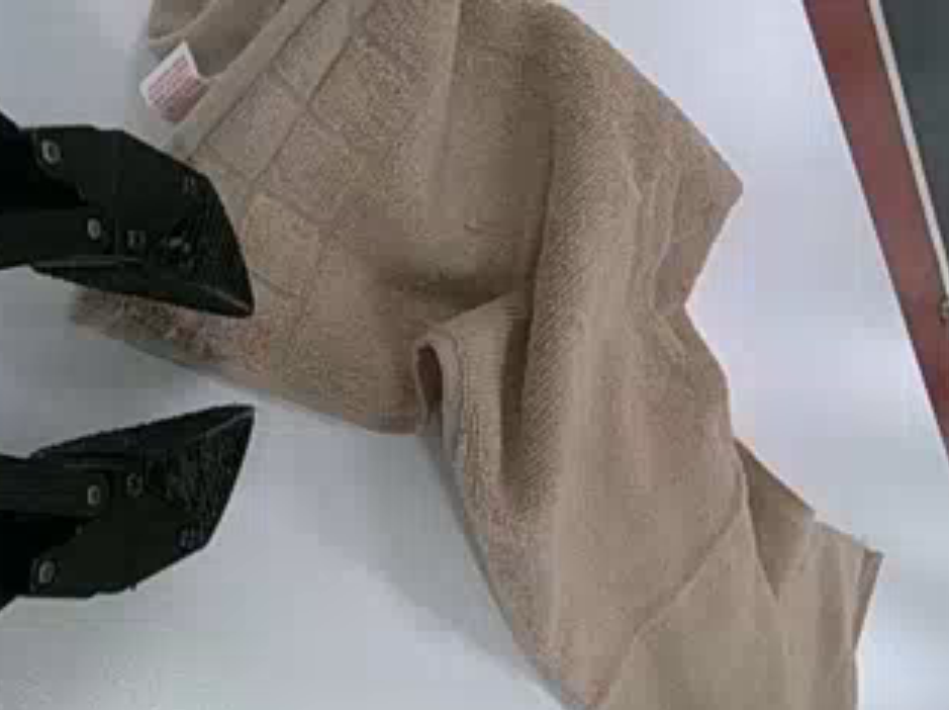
Edge to edge, the small pale tag spans 1.9 centimeters.
